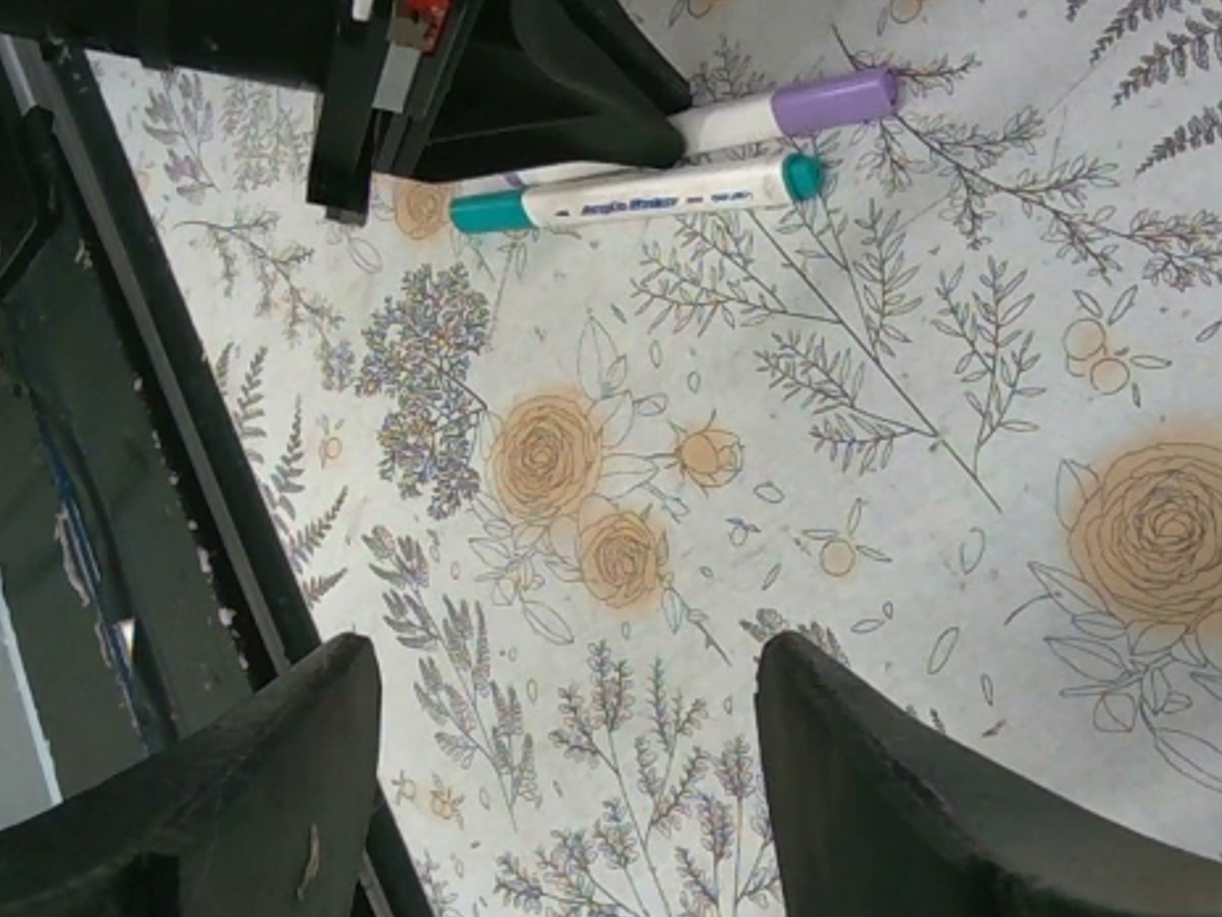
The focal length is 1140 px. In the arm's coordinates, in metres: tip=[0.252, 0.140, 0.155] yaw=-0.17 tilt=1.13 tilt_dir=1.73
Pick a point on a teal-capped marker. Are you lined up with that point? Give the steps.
Teal-capped marker: pixel (759, 183)
Going straight down, the gripper lands at: (932, 671)
Offset right in the picture ≈ -0.035 m
Offset up in the picture ≈ 0.128 m
Picture right, in the arm's axes = (cos(yaw), sin(yaw)) = (cos(-0.17), sin(-0.17)) = (0.986, -0.169)
Picture up, in the arm's axes = (-sin(yaw), cos(yaw)) = (0.169, 0.986)
Move = offset right × picture right + offset up × picture up = -0.035 × (0.986, -0.169) + 0.128 × (0.169, 0.986) = (-0.013, 0.132) m
New position = tip + move = (0.252, 0.140) + (-0.013, 0.132) = (0.239, 0.272) m
Distance to move = √((-0.013)² + 0.132²) = 0.133 m
Lined up (within 0.02 m)? 0.133 ≥ 0.02, so no
